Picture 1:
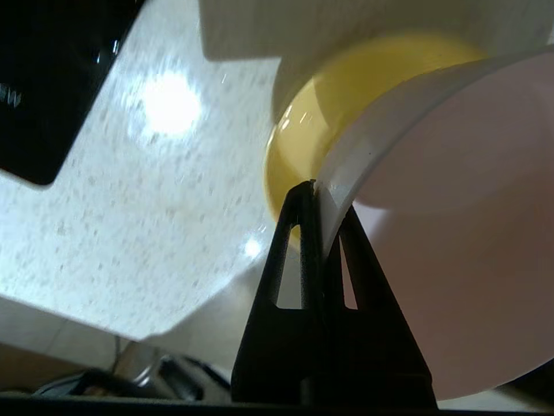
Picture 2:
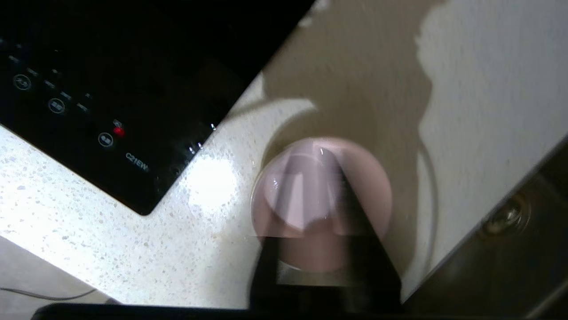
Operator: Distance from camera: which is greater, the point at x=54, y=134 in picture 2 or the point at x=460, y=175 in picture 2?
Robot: The point at x=460, y=175 in picture 2.
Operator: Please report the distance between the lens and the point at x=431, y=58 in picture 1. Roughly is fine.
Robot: 0.20 m.
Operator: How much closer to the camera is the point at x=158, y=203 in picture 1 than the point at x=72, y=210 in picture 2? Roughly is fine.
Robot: 0.05 m.
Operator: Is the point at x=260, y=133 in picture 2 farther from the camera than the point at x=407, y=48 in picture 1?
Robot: Yes.
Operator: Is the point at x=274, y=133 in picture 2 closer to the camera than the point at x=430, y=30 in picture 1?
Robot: No.
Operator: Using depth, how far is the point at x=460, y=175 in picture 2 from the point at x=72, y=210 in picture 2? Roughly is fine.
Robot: 0.40 m.
